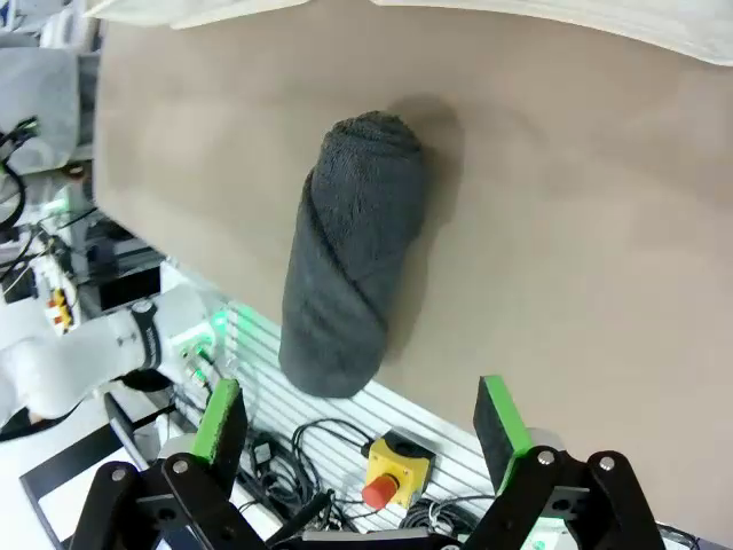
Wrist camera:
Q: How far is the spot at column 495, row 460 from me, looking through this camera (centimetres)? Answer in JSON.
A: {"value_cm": 10.9}
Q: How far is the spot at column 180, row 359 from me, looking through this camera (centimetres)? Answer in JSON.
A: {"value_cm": 72.1}
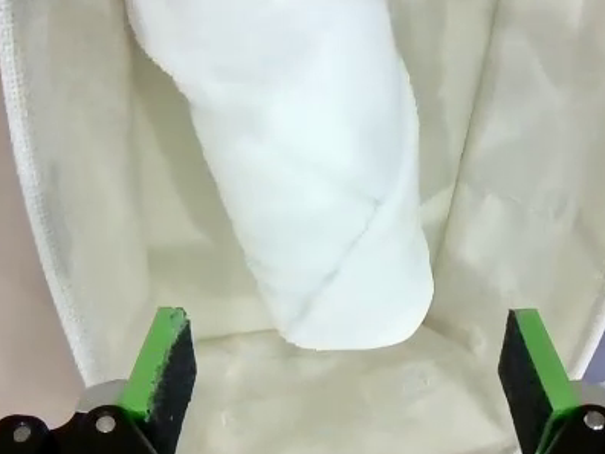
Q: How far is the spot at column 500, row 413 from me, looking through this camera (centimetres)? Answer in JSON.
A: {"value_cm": 29.7}
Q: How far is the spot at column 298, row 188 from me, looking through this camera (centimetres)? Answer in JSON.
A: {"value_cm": 19.1}
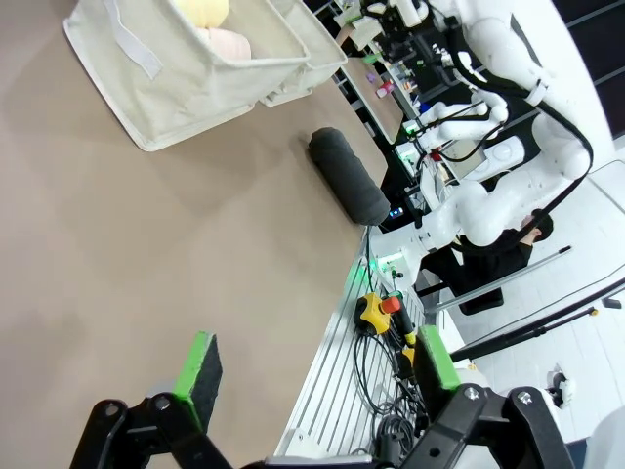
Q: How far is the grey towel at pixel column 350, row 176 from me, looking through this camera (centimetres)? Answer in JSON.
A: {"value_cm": 64.7}
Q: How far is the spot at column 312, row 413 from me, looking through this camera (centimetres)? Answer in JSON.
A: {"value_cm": 57.9}
